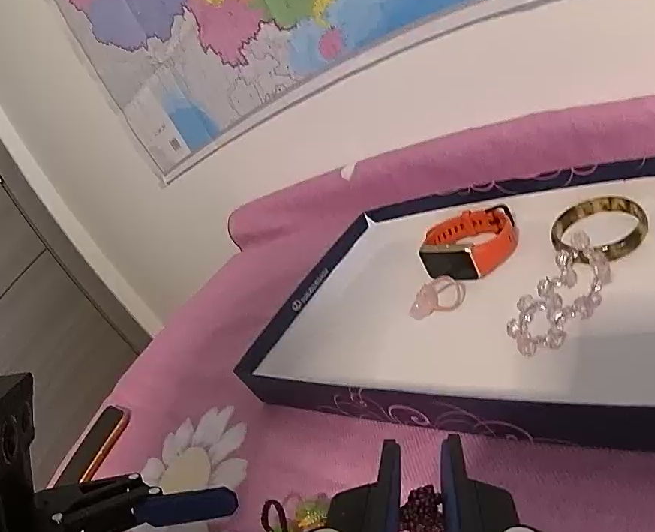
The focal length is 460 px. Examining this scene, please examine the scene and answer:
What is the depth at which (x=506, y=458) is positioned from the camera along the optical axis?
0.551 feet

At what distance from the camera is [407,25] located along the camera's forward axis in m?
0.372

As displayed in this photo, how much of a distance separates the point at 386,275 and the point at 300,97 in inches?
10.58

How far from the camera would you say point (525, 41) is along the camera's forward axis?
319mm

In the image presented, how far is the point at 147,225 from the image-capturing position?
3.387ft

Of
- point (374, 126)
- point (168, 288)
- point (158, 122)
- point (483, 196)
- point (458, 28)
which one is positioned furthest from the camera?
point (168, 288)

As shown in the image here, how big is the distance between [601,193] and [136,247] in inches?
45.55

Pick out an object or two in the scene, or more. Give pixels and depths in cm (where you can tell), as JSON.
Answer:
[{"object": "orange watch", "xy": [470, 249], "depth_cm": 26.9}, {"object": "clear bead bracelet", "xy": [557, 302]}, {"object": "dark blue tray", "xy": [512, 417], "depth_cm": 16.1}, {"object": "phone", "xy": [102, 431], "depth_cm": 44.0}, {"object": "brown bangle", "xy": [599, 223]}]

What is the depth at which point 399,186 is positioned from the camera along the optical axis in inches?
18.53

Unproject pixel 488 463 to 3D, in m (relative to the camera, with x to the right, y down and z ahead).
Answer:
(0.067, 0.083, 0.172)

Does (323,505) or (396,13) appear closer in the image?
(323,505)

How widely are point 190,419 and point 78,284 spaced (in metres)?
1.240

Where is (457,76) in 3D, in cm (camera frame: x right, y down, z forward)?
(10.8, -17.5, 37.9)

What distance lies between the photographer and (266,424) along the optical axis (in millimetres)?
290

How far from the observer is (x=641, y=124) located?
27.5cm

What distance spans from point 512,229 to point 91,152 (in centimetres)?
99.4

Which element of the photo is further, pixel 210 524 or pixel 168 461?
pixel 168 461

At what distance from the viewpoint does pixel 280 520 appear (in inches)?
7.77
